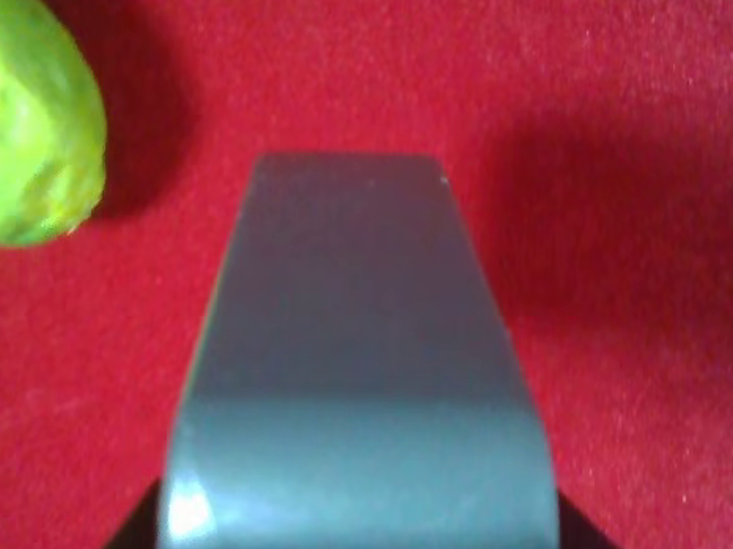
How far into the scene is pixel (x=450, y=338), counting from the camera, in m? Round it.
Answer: 0.10
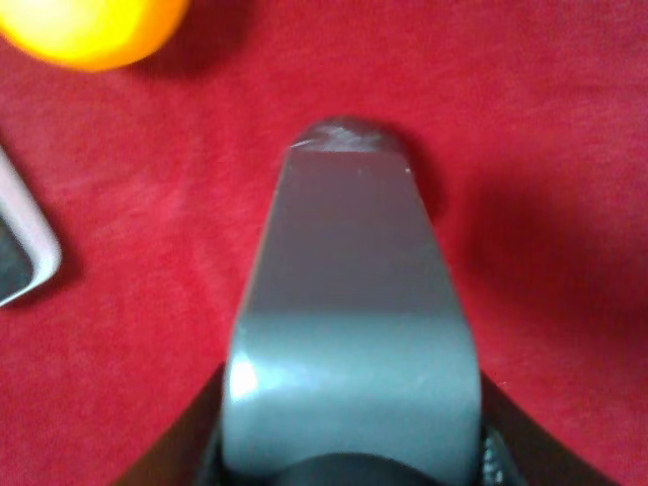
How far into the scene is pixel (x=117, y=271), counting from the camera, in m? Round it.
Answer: 0.32
